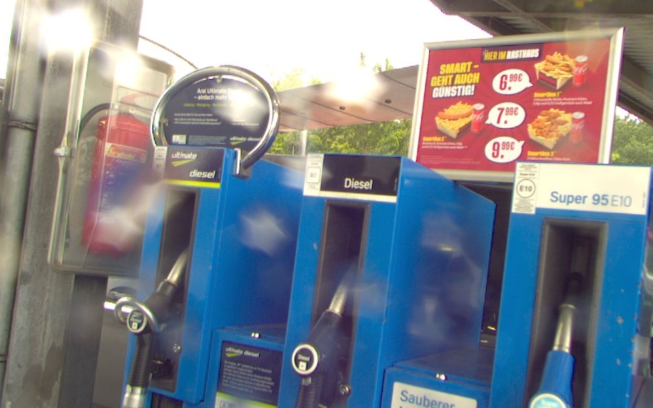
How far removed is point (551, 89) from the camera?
49.7 inches

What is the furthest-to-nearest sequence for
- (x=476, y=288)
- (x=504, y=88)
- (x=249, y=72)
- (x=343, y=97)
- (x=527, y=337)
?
(x=343, y=97)
(x=527, y=337)
(x=476, y=288)
(x=249, y=72)
(x=504, y=88)

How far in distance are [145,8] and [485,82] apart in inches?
41.7

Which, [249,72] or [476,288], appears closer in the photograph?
[249,72]

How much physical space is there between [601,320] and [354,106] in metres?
12.7

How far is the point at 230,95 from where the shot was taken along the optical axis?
1.43 metres

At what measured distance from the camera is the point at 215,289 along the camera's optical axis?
290cm

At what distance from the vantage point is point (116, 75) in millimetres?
1919

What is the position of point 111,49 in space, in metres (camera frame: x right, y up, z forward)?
(-0.64, 0.44, 1.94)

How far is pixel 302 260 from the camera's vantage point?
5.25 ft

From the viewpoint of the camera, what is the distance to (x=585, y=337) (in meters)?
2.22

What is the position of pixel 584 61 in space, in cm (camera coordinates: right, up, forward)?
(53, 28, 136)

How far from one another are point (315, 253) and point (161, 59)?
29.4 inches

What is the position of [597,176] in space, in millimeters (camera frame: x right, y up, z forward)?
(515, 48, 1245)

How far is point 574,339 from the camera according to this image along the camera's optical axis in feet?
7.36

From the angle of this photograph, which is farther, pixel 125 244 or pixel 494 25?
pixel 125 244

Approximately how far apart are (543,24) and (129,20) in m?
1.28

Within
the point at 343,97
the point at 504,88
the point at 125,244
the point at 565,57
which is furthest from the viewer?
the point at 343,97

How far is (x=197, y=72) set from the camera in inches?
52.5

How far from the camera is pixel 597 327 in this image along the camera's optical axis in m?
2.22

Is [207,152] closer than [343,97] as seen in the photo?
Yes

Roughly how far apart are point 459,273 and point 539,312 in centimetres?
100

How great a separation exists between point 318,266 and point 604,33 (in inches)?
32.9
